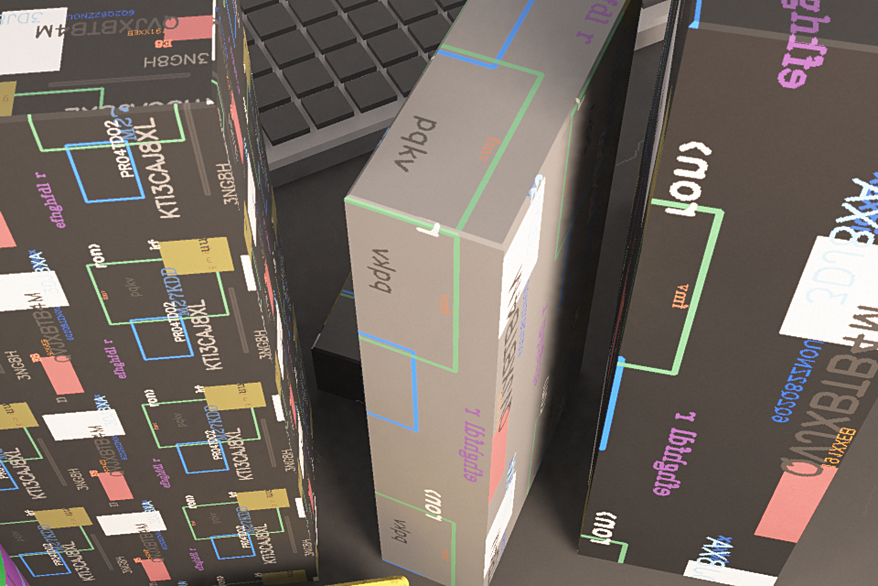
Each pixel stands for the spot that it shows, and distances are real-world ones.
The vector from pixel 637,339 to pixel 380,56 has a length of 0.247 meters.
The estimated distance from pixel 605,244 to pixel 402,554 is 0.151 meters.
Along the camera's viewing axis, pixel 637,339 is 0.281 meters out.
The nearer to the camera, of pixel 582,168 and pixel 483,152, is pixel 483,152.
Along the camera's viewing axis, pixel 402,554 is 0.369 meters out.
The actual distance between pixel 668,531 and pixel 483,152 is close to 0.159 meters.
